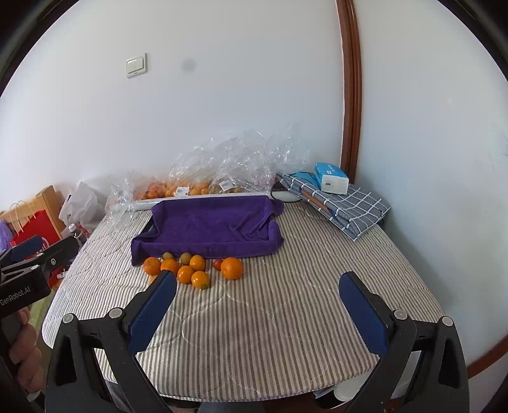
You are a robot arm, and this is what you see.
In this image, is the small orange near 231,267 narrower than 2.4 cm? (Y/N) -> N.
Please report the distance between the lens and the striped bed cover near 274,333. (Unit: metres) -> 0.264 m.
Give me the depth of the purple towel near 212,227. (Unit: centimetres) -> 48.6 cm.
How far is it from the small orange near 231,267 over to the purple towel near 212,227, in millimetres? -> 169 mm.
